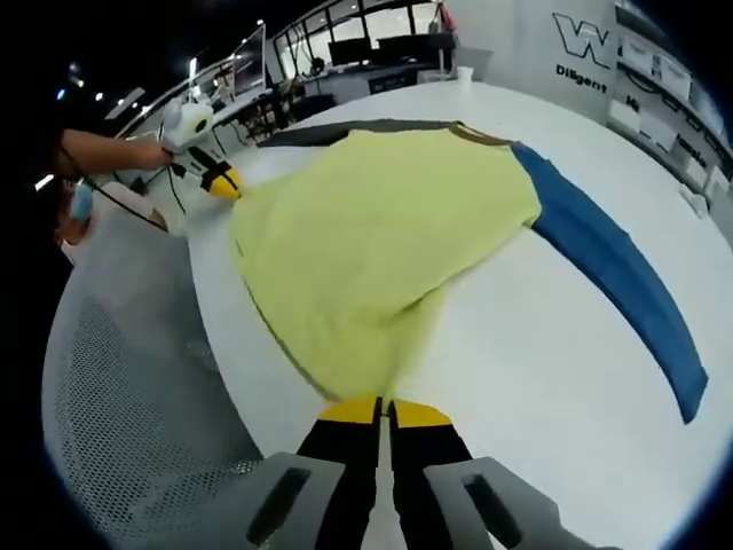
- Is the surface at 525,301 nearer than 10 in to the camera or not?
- yes
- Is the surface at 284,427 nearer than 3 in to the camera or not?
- no
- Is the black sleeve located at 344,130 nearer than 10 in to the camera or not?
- no
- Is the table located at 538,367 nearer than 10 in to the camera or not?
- yes
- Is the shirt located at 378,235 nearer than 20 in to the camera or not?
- yes
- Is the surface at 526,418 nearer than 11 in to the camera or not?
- yes
